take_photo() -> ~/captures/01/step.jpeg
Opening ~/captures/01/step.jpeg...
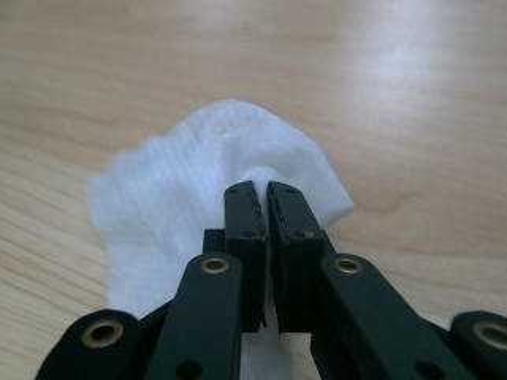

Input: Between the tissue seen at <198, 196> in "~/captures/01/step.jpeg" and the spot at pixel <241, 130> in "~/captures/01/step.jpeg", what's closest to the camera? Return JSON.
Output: {"result": "tissue seen at <198, 196> in \"~/captures/01/step.jpeg\""}
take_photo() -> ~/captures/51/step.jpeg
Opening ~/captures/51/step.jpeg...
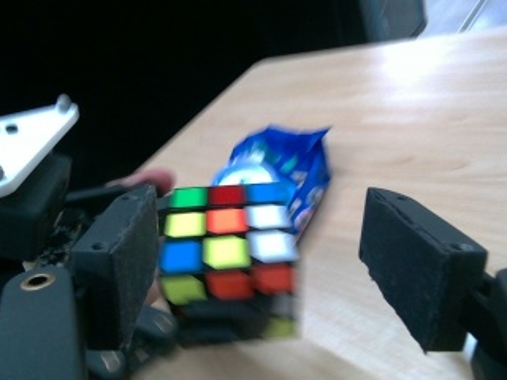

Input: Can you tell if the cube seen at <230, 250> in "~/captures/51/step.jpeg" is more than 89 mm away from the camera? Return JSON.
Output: {"result": true}
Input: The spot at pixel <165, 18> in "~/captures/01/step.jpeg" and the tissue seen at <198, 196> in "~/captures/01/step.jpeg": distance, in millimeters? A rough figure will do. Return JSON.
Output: {"result_mm": 155}
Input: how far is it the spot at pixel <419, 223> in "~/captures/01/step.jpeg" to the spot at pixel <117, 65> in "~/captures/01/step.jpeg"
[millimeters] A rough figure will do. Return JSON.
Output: {"result_mm": 172}
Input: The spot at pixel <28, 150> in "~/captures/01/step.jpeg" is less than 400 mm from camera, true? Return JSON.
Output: {"result": true}
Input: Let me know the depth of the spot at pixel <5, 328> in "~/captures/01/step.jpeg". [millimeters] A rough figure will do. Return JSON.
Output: {"result_mm": 110}
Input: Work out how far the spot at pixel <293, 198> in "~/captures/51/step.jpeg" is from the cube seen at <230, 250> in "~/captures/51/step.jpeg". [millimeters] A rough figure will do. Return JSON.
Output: {"result_mm": 179}
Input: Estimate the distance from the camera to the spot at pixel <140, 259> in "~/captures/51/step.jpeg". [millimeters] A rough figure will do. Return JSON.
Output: {"result_mm": 74}
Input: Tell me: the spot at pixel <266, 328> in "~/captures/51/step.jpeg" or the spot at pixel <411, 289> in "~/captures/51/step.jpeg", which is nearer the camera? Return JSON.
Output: {"result": "spot at pixel <411, 289> in \"~/captures/51/step.jpeg\""}
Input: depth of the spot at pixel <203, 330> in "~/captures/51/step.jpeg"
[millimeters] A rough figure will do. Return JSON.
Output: {"result_mm": 140}
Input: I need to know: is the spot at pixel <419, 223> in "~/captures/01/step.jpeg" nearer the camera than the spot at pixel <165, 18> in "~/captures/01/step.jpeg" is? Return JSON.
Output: {"result": true}
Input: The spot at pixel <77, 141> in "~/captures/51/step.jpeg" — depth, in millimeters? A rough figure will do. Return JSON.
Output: {"result_mm": 980}
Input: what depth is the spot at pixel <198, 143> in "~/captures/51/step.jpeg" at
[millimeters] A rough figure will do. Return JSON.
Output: {"result_mm": 520}
